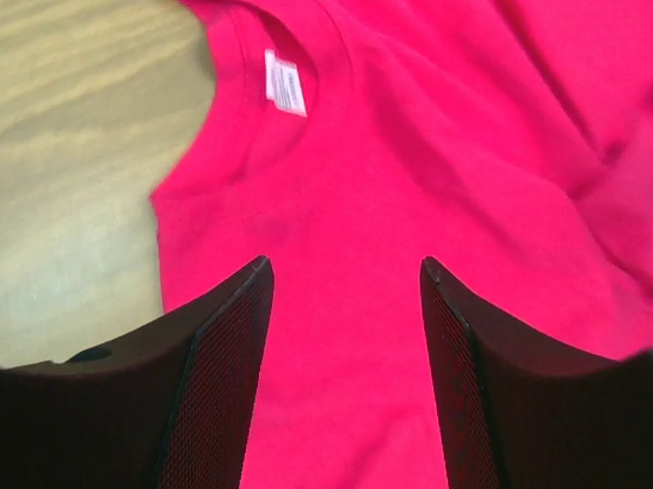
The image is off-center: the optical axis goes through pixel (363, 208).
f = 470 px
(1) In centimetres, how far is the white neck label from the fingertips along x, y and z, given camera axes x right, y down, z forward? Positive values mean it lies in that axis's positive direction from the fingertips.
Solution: (-4.0, -9.4, 11.6)
